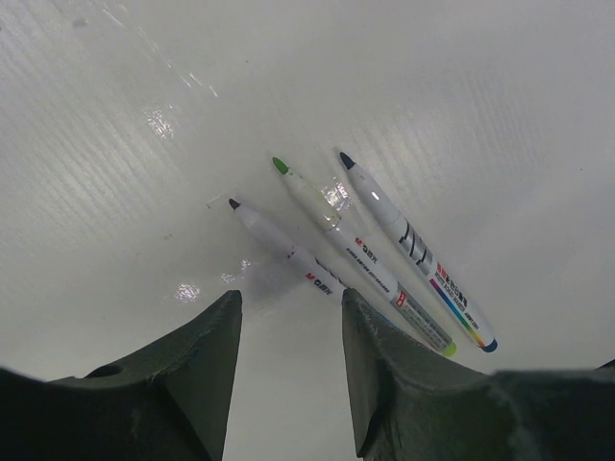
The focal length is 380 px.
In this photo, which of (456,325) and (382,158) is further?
(456,325)

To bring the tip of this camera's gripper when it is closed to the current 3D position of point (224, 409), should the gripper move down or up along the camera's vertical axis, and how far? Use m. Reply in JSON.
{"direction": "down", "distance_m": 0.030}

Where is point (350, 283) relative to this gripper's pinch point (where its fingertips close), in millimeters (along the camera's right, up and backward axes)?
(26, 2, -24)

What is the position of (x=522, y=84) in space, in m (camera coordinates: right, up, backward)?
(0.084, 0.060, -0.148)

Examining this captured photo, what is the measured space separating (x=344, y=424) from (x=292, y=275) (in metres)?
0.104

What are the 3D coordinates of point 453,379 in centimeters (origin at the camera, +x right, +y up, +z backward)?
(2.5, -2.6, -6.6)

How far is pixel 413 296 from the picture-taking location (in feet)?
0.592

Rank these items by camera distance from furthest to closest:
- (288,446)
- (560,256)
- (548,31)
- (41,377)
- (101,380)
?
(288,446) → (560,256) → (41,377) → (548,31) → (101,380)

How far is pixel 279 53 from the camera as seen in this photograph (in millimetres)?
129

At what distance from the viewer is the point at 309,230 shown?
158 millimetres

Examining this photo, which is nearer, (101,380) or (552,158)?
(101,380)

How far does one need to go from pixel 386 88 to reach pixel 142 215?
0.343ft

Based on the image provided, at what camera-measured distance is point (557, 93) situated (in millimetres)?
153

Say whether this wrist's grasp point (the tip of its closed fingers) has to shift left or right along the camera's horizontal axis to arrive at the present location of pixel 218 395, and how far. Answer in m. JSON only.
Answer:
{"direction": "left", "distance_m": 0.019}

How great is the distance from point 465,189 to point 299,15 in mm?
97

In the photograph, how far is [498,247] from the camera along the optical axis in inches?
7.05

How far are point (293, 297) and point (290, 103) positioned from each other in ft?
0.274

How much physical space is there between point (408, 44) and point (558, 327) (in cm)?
17.8

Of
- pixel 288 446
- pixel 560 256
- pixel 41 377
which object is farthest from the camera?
pixel 288 446

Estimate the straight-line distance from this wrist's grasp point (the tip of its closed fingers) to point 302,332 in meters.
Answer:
0.038

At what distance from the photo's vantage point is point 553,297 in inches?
7.84

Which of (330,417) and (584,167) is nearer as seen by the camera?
(584,167)

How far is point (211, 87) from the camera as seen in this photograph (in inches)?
5.10

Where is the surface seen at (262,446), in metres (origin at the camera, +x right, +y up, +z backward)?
(-0.028, -0.118, -0.206)

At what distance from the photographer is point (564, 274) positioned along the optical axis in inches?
7.64

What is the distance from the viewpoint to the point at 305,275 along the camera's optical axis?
162 mm

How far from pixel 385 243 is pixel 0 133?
5.84 inches
